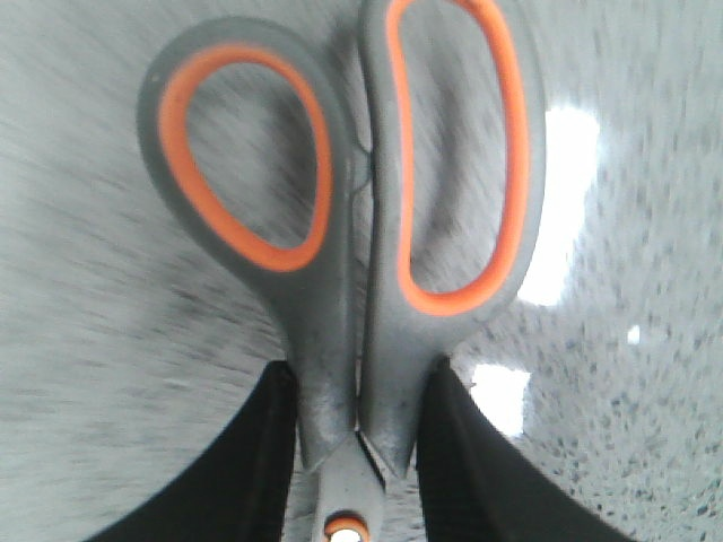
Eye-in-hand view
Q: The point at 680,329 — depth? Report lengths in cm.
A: About 15.6 centimetres.
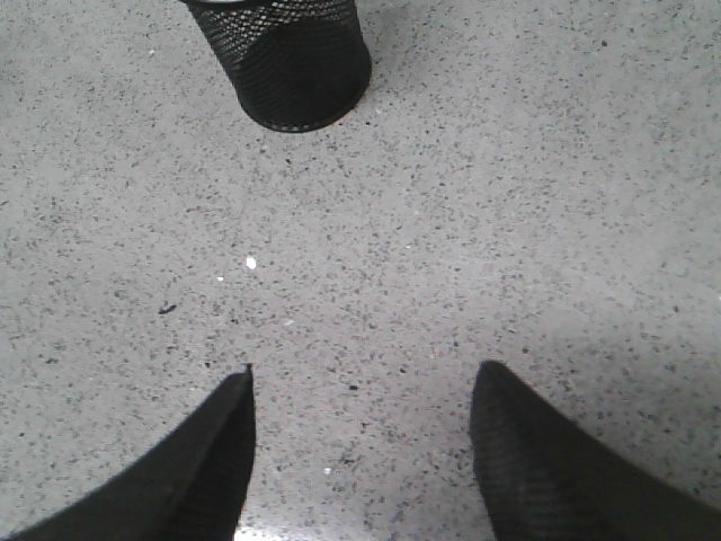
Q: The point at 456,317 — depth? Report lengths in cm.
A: About 25.3 centimetres.
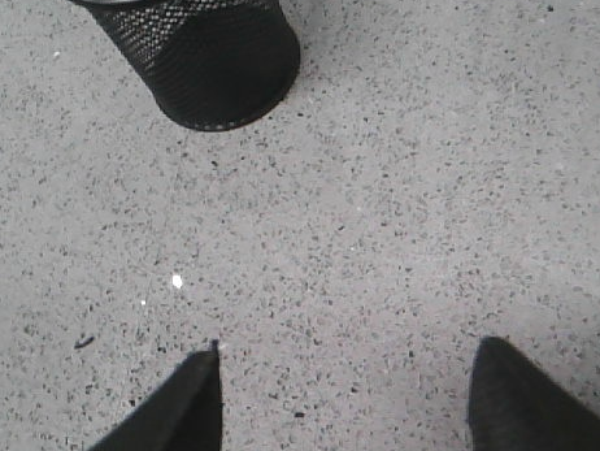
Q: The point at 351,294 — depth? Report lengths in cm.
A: About 26.9 centimetres.
